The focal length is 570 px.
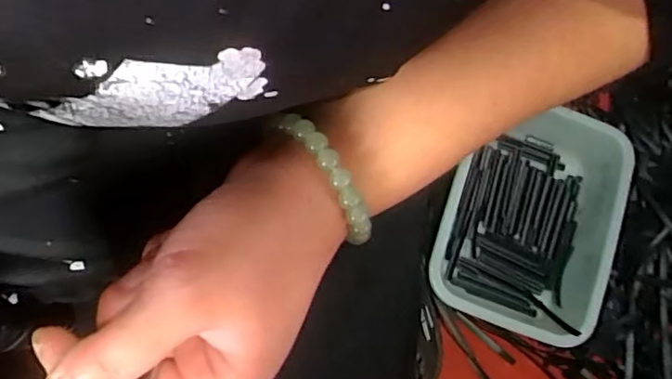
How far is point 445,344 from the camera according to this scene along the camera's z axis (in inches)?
28.32

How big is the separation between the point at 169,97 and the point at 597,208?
663mm

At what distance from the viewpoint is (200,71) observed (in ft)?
0.47

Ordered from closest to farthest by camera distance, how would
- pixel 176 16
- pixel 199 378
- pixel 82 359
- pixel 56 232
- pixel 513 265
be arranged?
pixel 176 16 < pixel 82 359 < pixel 199 378 < pixel 56 232 < pixel 513 265

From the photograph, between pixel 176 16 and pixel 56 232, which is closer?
pixel 176 16

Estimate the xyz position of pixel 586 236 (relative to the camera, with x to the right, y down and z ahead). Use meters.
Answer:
(0.306, 0.057, 0.700)

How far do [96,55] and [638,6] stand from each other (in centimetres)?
18.8

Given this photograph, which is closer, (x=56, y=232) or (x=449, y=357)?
(x=56, y=232)

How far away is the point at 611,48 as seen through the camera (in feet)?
0.69

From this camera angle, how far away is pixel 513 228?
73.7 centimetres

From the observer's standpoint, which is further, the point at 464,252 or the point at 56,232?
the point at 464,252

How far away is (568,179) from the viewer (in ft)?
2.42

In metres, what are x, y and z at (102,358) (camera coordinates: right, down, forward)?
(-0.071, 0.051, 0.175)

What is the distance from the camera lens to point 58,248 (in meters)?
0.28

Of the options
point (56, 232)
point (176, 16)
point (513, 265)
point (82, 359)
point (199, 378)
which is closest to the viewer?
point (176, 16)

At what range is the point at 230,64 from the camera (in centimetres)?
14.3

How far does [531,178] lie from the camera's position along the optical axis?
74.9 centimetres

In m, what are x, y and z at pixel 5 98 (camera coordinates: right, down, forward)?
(-0.087, -0.024, 0.151)

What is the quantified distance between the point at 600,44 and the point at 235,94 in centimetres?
14.5

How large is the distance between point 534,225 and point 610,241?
3.75 inches

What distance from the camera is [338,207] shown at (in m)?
0.20

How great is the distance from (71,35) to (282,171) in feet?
0.27

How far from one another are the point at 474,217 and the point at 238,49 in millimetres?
634
